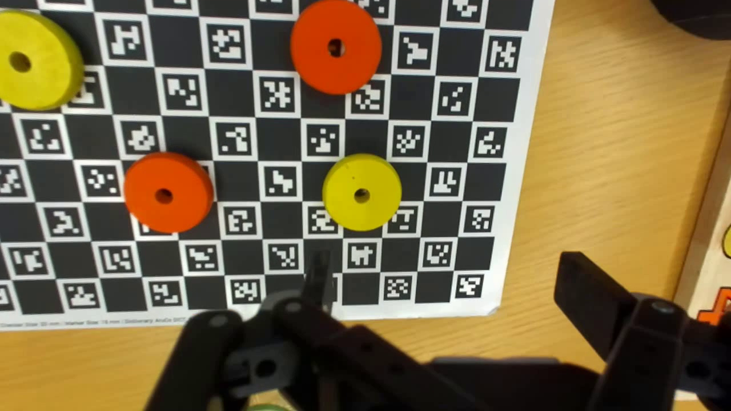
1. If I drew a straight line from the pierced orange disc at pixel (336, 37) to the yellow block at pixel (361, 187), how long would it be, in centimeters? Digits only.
6.5
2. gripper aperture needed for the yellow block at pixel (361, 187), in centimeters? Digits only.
3.7
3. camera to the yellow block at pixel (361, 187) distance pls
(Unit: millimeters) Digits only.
193
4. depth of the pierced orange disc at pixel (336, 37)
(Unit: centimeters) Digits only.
16.8
